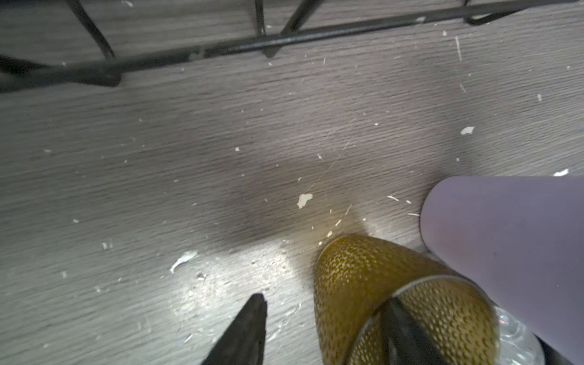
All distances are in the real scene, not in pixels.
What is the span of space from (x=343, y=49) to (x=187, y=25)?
0.088 metres

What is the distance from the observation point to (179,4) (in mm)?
127

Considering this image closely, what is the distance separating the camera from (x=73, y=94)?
0.418ft

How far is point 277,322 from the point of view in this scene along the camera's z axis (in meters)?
0.163

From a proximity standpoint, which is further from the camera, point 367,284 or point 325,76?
point 325,76

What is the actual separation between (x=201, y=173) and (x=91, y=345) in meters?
0.101

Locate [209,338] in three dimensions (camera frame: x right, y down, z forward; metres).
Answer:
(-0.048, 0.087, 0.157)

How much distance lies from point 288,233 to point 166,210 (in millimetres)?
70

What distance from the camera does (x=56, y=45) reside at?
12.3cm

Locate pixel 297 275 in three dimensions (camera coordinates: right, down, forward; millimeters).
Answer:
(5, 56, 161)

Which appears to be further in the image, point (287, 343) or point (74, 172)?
point (287, 343)

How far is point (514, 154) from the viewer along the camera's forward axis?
17.9 cm

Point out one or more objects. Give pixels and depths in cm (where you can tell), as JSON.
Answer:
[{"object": "lilac tumbler", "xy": [547, 255], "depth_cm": 8.7}, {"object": "amber glass", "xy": [359, 281]}]

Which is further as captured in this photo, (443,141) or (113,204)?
(443,141)

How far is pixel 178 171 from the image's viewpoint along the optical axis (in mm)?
140

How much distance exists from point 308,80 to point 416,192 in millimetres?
107

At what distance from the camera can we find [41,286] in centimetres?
13.8

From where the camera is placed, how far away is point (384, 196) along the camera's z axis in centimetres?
16.4
